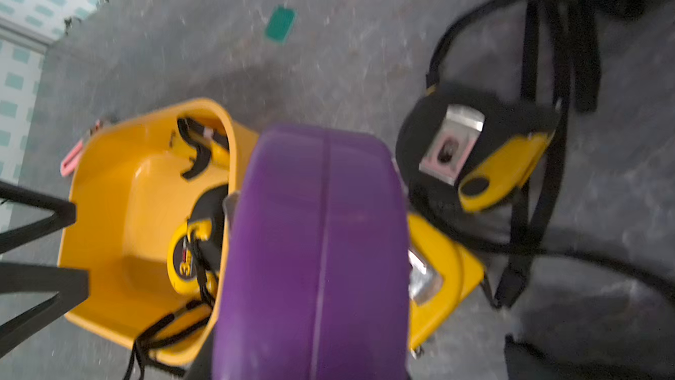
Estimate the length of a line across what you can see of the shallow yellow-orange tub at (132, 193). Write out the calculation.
Physical size ~ 19.9 cm
Edges: (88, 330), (192, 100)
Size in pixels = sqrt((192 - 88)**2 + (330 - 100)**2) = 252 px
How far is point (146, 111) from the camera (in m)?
0.429
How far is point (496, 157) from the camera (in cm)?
15.9
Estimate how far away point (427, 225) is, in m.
0.179
